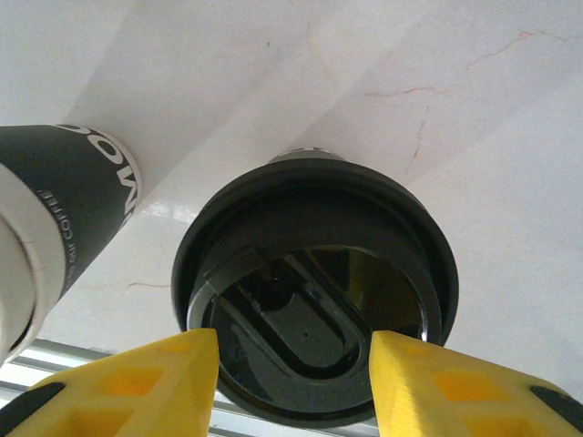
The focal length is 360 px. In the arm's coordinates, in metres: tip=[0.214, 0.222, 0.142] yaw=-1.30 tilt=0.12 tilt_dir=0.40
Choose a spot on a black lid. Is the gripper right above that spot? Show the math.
Black lid: pixel (311, 266)
Spot straight below the gripper: (294, 346)
Gap right in the picture ~ 0.004 m
Gap up in the picture ~ 0.025 m
Picture right, in the arm's axes = (cos(yaw), sin(yaw)) = (cos(-1.30), sin(-1.30)) = (0.267, -0.964)
Picture up, in the arm's axes = (-sin(yaw), cos(yaw)) = (0.964, 0.267)
Move = gap right * picture right + gap up * picture up = 0.004 * (0.267, -0.964) + 0.025 * (0.964, 0.267) = (0.025, 0.003) m
New position = tip + move = (0.214, 0.222) + (0.025, 0.003) = (0.239, 0.225) m
Distance to move = sqrt(0.025**2 + 0.003**2) = 0.025 m
Lined up (within 0.02 m)? 0.025 >= 0.02, so no
